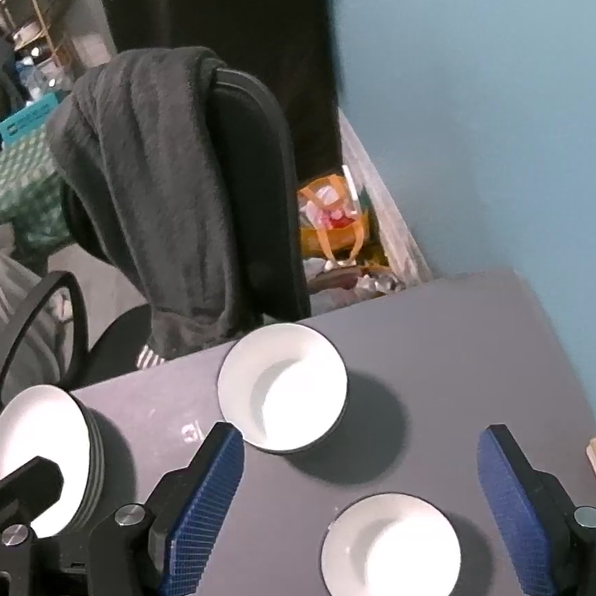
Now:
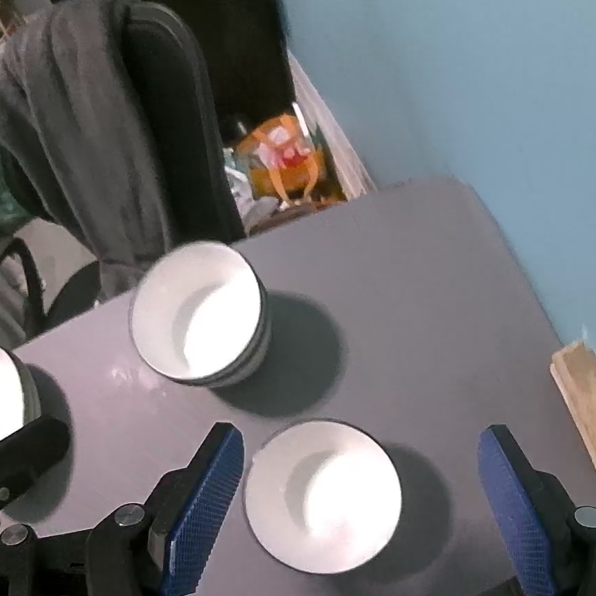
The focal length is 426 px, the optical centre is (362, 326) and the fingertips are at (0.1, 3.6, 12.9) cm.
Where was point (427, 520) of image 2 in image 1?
[475, 579]
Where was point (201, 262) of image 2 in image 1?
[286, 338]
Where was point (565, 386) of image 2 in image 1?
out of view
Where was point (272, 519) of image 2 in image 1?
[341, 576]
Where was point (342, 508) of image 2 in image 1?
[401, 567]
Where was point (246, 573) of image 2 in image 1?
out of view
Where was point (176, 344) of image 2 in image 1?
[254, 412]
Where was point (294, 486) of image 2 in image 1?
[359, 548]
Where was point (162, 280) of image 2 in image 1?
[247, 351]
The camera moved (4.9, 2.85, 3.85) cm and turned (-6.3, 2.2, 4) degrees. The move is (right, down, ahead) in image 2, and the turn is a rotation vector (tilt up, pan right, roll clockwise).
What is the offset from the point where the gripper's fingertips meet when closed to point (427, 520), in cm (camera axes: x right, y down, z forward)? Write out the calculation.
In image 1: (475, 579)
Lens distortion: too large to triangulate
Depth by eye ~ 30.5 cm
Right of the camera ~ 5.1 cm
Down from the camera ~ 15.2 cm
Offset = (right, down, depth) - fingertips = (5.1, 15.2, 30.5) - (0.1, 3.6, 12.9) = (5.0, 11.6, 17.6) cm
Between the fingers? no
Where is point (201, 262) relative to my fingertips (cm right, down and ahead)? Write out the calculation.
In image 1: (286, 338)
Lens distortion: too large to triangulate
Depth by eye ~ 32.6 cm
Right of the camera ~ -13.1 cm
Down from the camera ~ -5.2 cm
Offset = (right, down, depth) - fingertips = (-13.1, -5.2, 32.6) - (0.1, 3.6, 12.9) = (-13.2, -8.8, 19.7) cm
Between the fingers? no
